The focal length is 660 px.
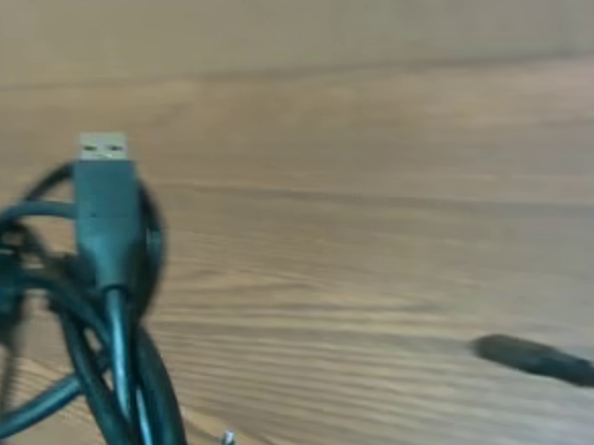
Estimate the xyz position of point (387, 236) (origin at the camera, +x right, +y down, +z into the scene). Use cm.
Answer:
(6.4, 1.1, 50.8)

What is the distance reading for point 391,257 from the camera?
0.49 metres

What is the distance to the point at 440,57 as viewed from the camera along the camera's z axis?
2.058 feet

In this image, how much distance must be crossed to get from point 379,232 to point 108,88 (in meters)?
0.46

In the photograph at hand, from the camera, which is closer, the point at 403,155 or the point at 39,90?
the point at 403,155

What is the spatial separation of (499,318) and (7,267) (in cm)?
32.8

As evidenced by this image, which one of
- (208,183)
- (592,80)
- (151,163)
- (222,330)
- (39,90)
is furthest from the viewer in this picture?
(39,90)

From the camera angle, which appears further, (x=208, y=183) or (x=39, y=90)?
(x=39, y=90)

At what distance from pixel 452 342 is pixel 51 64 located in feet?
2.17

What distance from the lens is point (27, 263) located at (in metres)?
0.19

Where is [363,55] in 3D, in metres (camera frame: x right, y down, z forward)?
(0.059, -0.158, 0.658)

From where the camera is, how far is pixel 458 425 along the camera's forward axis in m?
0.39

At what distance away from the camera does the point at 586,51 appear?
573 mm

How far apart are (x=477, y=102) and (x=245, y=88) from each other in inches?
9.60

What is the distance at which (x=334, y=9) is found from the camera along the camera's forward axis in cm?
63.1

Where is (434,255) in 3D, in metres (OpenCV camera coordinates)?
(0.093, 0.023, 0.482)

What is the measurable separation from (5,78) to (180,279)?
0.56 meters

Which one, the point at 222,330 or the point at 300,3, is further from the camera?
the point at 300,3

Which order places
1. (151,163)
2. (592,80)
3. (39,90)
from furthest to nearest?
1. (39,90)
2. (151,163)
3. (592,80)

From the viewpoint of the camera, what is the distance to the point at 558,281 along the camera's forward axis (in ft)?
1.44

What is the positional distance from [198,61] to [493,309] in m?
0.45

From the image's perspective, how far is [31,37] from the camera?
0.83m

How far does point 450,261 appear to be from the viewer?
0.47m
